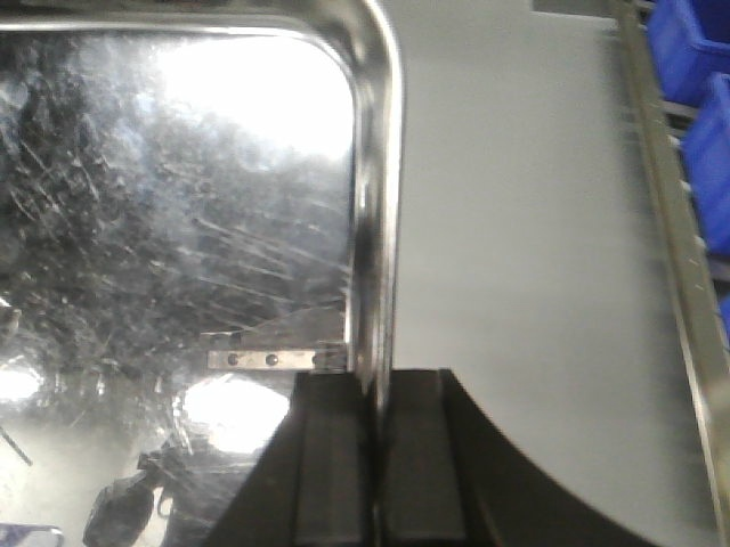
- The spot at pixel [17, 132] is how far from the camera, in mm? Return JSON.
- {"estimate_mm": 164}
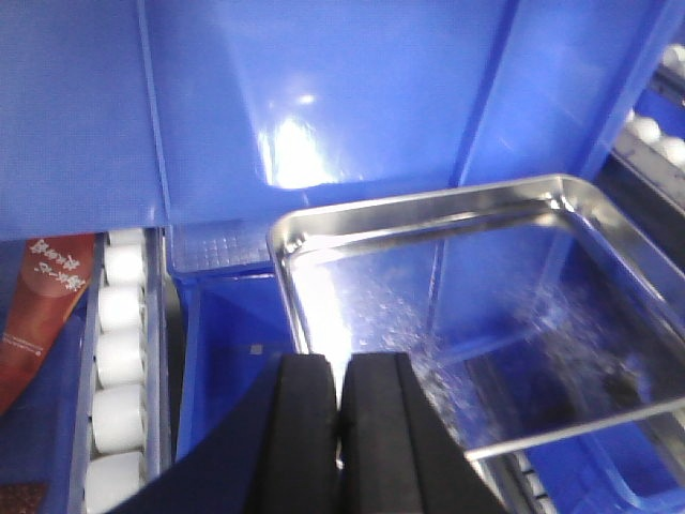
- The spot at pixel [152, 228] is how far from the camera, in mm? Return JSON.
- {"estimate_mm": 358}
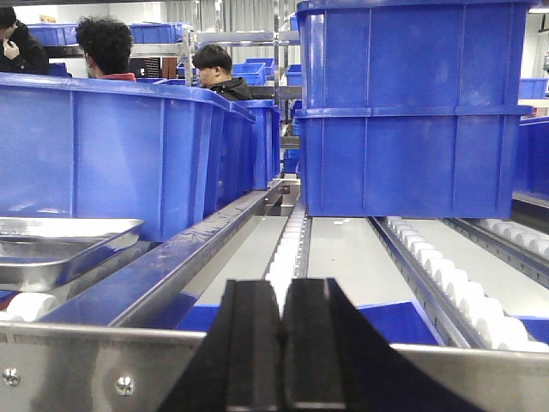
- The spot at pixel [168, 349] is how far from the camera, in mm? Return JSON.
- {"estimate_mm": 180}
